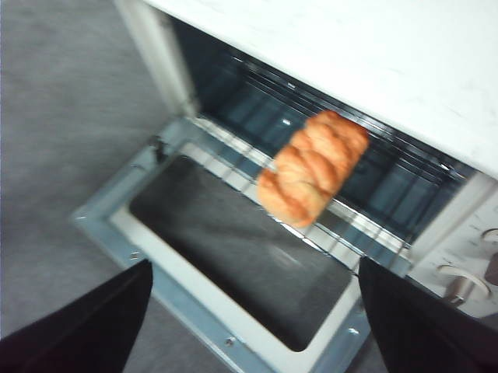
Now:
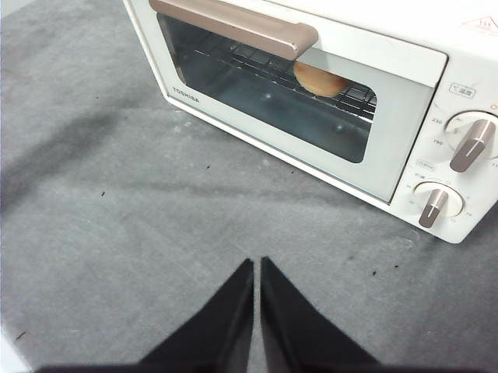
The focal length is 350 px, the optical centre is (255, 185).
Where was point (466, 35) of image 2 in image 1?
out of view
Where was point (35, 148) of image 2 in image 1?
[40, 167]
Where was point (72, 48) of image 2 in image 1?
[76, 48]
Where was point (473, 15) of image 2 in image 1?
out of view
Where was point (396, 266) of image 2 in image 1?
hidden
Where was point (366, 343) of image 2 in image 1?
out of view
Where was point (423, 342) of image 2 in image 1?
out of view
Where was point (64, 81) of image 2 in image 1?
[68, 89]
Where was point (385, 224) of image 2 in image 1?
hidden
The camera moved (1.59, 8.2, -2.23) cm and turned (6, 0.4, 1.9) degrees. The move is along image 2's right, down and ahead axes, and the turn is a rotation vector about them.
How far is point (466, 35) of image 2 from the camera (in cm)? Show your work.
In image 1: out of view, so can't triangulate
Depth by eye: about 18.2 cm
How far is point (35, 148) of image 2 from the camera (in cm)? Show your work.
In image 1: (40, 167)
Lens distortion: small
Without the rotation = (40, 167) rotated by (-6, -0.4, -1.9) degrees = (36, 211)
Shift in y = 211 - 148 = 63 px
Pixels from centre = 211 - 185 = 26 px
Depth = (focal length * move down - pixels from centre * move ahead) / shift = (350 * 8.2 - 26 * (-2.23)) / 63 = (2870 - (-57.98)) / 63 = 2927.98 / 63 = 46.5 cm
